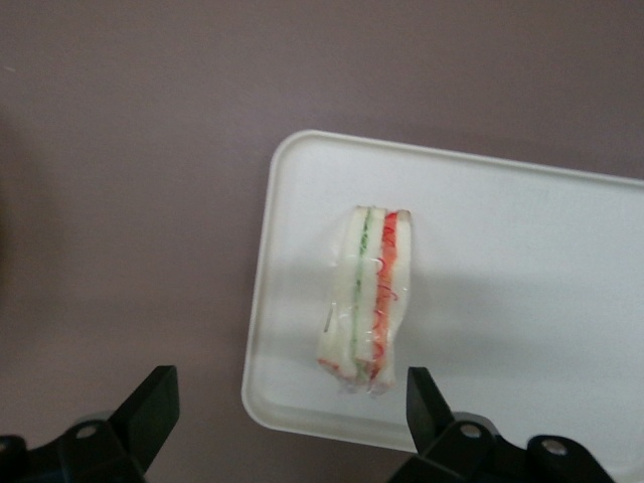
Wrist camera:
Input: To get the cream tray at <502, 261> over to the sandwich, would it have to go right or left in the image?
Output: Left
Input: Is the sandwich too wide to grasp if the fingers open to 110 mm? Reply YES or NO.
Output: NO
